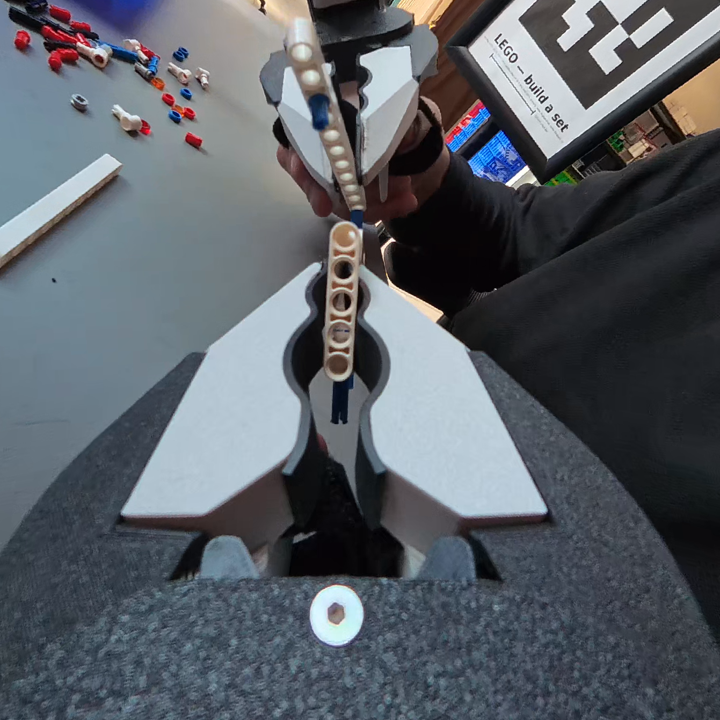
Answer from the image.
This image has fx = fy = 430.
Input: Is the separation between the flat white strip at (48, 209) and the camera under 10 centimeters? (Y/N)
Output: N
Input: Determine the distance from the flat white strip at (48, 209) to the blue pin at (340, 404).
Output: 14.0 centimeters
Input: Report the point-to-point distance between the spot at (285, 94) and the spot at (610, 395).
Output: 26.1 centimeters
